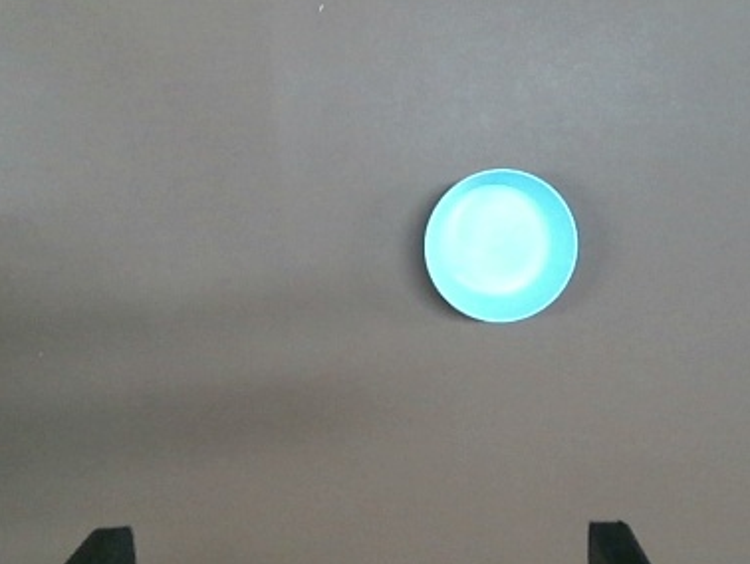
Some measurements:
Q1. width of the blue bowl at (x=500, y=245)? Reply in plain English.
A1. The real-world width of the blue bowl at (x=500, y=245) is close to 12.4 centimetres.

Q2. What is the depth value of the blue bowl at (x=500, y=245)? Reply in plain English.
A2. The depth at the blue bowl at (x=500, y=245) is 63.9 centimetres.

